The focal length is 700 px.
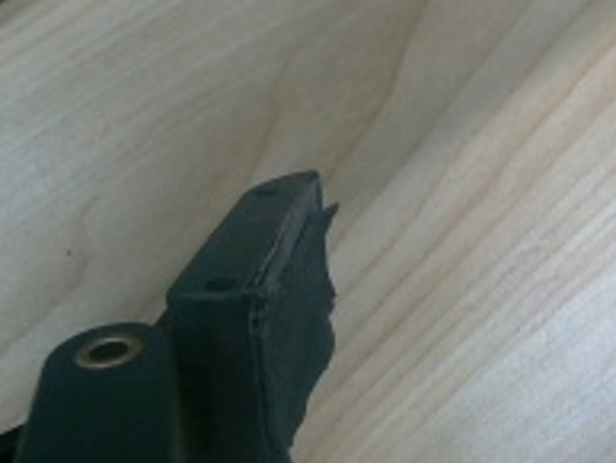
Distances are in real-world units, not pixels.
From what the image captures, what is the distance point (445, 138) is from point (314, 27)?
40mm

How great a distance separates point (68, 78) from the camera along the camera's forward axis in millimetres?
169

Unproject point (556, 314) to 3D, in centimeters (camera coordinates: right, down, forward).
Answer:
(5.9, 2.0, 15.7)

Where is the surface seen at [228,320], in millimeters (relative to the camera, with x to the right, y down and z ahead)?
(-8, 10, 78)

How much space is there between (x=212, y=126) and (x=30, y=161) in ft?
0.13

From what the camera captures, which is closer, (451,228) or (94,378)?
(94,378)

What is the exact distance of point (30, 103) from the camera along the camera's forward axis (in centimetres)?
16.9

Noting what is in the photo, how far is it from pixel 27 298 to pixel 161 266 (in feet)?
0.10

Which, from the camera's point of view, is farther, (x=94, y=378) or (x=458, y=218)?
(x=458, y=218)

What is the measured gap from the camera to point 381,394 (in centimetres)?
15.8

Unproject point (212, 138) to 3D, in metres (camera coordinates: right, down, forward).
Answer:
(-0.021, -0.021, 0.166)

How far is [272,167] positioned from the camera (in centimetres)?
16.4

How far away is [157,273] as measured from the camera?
164 millimetres

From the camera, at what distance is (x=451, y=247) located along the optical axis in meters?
0.16

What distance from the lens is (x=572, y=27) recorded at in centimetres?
16.2

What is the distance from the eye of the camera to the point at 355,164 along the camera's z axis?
16.3cm

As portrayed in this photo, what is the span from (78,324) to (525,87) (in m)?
0.12

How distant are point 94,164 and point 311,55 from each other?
0.05 m

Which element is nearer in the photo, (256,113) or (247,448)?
(247,448)

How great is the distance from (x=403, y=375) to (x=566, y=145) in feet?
0.22

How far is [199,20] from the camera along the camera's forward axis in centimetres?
16.8
